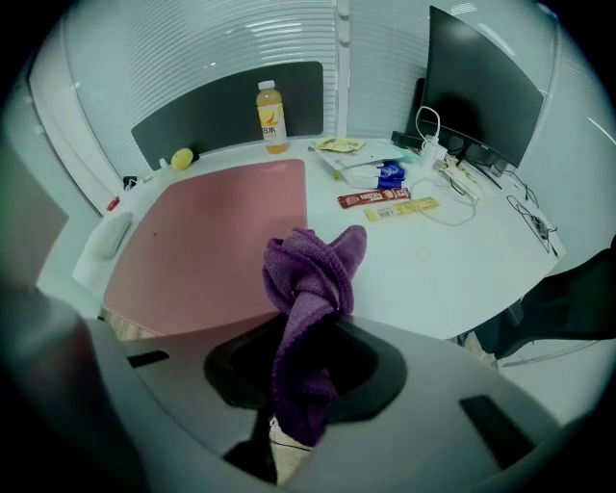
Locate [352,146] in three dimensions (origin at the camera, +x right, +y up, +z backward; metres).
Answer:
(0.090, 0.200, -0.258)

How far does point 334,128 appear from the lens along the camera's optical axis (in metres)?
0.42

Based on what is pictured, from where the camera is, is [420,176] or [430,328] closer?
[430,328]

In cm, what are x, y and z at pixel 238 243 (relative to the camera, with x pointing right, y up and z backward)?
(-9.9, 0.2, -19.4)

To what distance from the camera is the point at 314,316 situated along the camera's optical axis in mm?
77

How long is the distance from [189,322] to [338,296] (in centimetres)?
17.5

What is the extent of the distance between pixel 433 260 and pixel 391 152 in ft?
0.76

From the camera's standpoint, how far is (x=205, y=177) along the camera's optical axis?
0.33 metres

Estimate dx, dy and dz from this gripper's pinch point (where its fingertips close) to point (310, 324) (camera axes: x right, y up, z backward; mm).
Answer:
(8, 8, 32)

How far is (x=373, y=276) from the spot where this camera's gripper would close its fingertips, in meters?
0.10

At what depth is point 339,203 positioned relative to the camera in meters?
0.23

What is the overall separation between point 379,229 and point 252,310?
7.65 inches

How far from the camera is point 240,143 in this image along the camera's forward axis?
0.43m

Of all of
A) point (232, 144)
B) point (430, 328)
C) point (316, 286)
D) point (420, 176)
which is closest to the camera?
point (316, 286)

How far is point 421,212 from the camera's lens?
21.4cm

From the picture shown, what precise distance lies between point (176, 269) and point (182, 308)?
6.7 cm

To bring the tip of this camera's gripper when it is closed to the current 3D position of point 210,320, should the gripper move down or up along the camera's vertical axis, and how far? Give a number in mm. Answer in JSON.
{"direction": "down", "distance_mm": 32}

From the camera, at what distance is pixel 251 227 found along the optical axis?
0.21 metres

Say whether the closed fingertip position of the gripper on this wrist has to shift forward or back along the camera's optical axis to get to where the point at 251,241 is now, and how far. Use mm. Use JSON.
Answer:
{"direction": "forward", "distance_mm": 88}

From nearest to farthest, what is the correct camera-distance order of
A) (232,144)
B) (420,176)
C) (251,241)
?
(251,241) → (420,176) → (232,144)

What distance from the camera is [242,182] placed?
0.29 metres

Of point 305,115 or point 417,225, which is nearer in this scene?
point 417,225

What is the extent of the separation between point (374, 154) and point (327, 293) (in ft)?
0.93

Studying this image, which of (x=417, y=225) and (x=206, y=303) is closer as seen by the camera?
(x=206, y=303)

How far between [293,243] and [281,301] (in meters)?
0.04

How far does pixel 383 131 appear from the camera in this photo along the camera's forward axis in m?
0.41

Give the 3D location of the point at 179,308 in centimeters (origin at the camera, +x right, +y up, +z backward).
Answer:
(-16.3, -8.1, -13.9)
